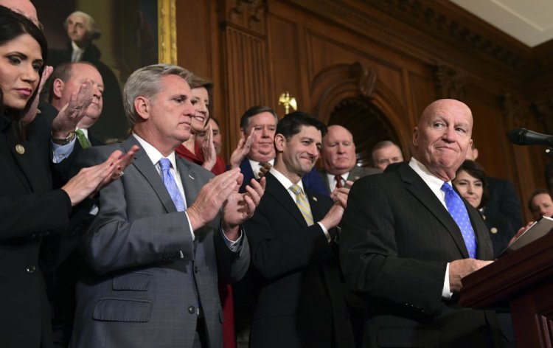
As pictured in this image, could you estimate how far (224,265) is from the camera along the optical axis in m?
2.31

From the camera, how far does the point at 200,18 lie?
5488 mm

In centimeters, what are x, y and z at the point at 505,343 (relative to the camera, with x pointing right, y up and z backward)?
(93, -69, -241)

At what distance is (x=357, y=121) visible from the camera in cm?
745

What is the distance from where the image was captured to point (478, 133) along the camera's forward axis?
8523 mm

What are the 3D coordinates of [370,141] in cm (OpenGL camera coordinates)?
(118, 40, -745)

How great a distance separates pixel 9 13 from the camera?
1895mm

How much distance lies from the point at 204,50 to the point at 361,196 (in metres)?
3.53

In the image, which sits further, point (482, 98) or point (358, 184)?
point (482, 98)

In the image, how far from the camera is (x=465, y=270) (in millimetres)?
1911

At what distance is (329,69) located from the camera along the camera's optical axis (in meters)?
6.67

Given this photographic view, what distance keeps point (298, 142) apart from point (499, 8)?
615 centimetres

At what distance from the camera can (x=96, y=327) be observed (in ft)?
6.32

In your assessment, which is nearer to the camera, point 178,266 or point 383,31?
point 178,266

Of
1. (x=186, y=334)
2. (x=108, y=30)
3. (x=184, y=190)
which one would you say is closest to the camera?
(x=186, y=334)

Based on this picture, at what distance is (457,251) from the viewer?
219 centimetres

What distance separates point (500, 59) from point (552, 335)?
841 cm

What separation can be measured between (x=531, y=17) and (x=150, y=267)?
8072 mm

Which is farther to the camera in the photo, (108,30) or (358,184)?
(108,30)

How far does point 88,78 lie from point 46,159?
1177mm

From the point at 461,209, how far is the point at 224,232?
96 cm

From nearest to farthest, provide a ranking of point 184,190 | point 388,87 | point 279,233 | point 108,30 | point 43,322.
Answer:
point 43,322, point 184,190, point 279,233, point 108,30, point 388,87

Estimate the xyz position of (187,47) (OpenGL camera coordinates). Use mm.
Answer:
(-792, 1127, -5309)
